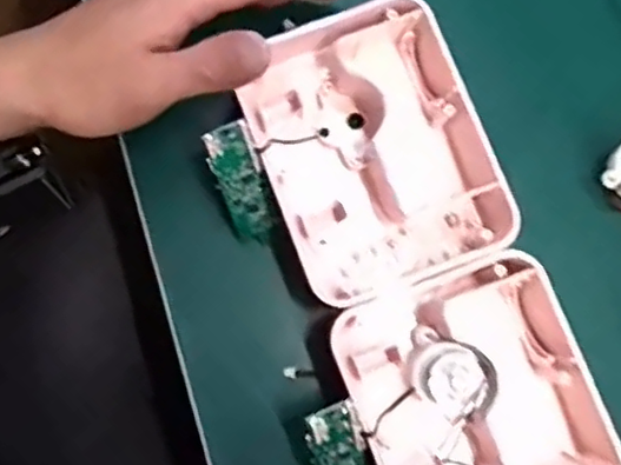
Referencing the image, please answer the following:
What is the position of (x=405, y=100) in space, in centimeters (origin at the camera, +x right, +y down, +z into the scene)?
(4.8, -6.7, 37.4)

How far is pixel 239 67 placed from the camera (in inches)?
11.18

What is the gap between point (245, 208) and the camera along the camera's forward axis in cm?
35.4

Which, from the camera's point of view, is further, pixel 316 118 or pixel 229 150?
pixel 316 118

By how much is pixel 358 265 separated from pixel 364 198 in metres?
0.03

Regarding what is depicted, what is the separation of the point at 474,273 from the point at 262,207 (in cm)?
10.2

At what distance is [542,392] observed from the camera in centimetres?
37.4

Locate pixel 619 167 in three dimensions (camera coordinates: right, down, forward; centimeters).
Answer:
(14.5, -3.1, 36.3)

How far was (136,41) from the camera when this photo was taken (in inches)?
11.68

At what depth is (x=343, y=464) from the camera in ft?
1.11

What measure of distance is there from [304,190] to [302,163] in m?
0.01

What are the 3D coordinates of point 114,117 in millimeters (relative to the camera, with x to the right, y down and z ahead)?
(-82, -49, 303)

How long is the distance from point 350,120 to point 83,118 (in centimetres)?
13.6

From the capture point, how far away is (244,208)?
0.35 meters

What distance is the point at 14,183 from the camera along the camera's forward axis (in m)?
0.35

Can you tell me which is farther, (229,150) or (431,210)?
(431,210)

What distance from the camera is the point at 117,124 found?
31.0 centimetres

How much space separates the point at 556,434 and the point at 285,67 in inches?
8.64

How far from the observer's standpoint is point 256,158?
33.7 centimetres

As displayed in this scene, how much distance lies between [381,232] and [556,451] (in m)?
0.13
